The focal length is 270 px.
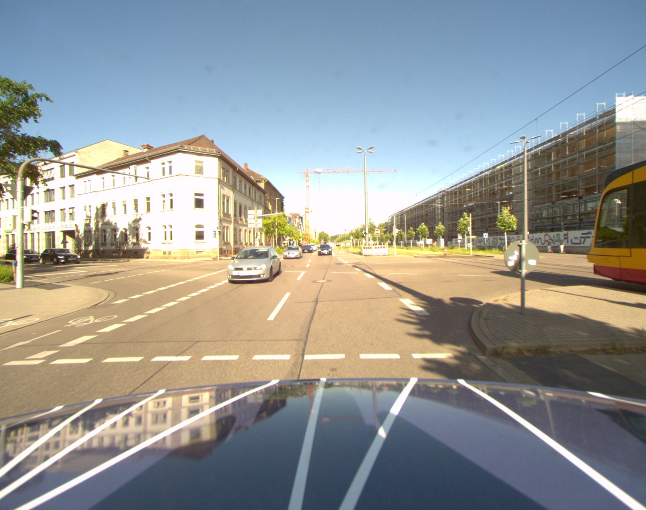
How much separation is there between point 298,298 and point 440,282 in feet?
18.5

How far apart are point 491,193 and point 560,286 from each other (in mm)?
71131

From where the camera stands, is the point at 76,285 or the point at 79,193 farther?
the point at 79,193

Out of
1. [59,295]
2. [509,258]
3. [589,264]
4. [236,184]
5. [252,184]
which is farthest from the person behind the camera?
[252,184]

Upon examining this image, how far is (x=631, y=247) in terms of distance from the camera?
6.69 metres

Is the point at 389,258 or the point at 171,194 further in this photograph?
the point at 171,194

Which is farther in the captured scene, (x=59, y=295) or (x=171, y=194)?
(x=171, y=194)

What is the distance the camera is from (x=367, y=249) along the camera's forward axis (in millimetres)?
30562

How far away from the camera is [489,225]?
235 ft

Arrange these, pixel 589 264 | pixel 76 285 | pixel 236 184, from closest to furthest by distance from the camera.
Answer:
pixel 589 264, pixel 76 285, pixel 236 184

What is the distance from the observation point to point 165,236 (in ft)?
103

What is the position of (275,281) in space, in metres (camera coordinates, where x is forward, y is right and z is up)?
(11.87, -2.11, -1.16)

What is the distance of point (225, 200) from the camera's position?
3341cm

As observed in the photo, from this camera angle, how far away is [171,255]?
3045 centimetres

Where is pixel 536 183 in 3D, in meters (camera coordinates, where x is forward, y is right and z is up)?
(55.07, 44.22, 14.89)

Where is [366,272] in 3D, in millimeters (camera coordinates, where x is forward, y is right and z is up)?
(14370, 2338, -926)

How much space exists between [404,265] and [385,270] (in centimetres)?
402

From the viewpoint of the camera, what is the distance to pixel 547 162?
5164 centimetres

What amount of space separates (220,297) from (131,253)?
108ft

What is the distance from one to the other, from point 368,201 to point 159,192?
24.2 m

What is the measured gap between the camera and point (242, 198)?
4004 centimetres

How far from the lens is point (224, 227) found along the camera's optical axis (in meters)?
33.5

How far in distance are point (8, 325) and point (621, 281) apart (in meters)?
14.9
